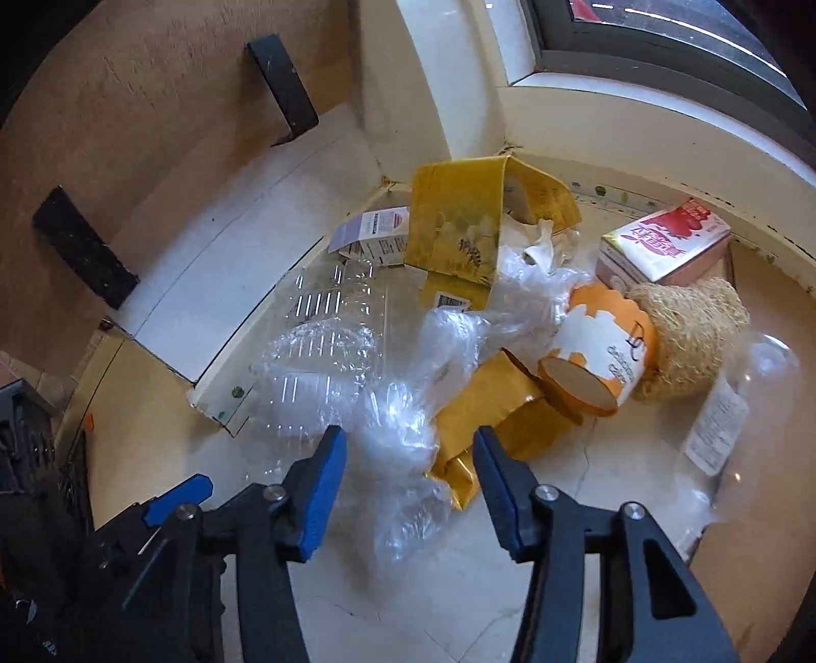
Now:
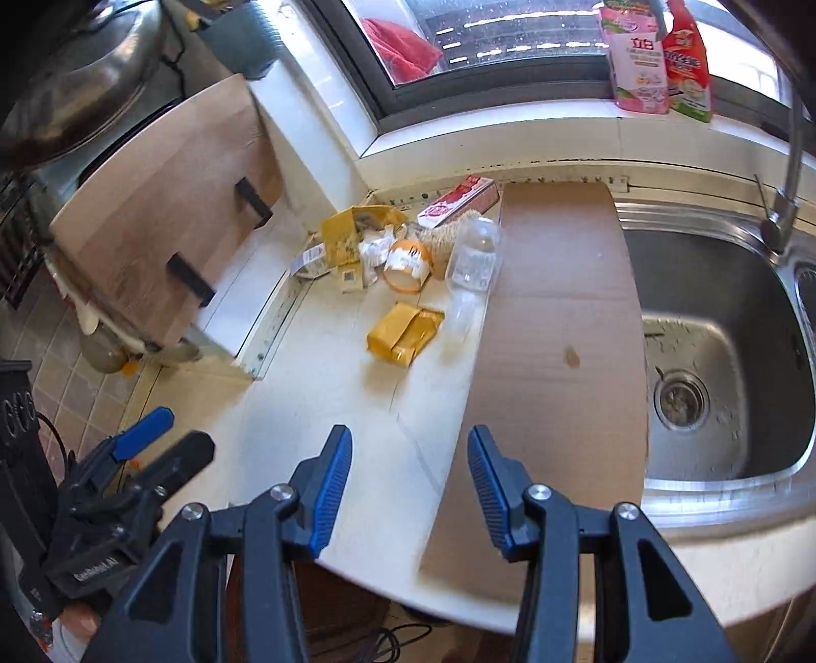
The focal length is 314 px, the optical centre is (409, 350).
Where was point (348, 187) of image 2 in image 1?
[480, 125]
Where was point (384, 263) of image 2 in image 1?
[557, 329]
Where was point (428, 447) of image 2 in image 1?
out of view
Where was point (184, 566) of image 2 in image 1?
on the gripper
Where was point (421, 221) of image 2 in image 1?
[627, 249]
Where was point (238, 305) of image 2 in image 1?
[211, 291]
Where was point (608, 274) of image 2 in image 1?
out of view
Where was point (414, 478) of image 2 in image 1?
out of view
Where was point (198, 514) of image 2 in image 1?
on the gripper
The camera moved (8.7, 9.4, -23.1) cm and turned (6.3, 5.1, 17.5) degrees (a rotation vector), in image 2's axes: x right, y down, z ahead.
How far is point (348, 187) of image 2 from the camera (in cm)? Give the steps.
Match in image 1: (480, 125)
Lens distortion: too large to triangulate
Estimated depth ≈ 48.6 cm
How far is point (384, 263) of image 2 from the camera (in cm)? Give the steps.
Match in image 1: (557, 329)
Lens distortion: too large to triangulate
Estimated depth ≈ 38.3 cm
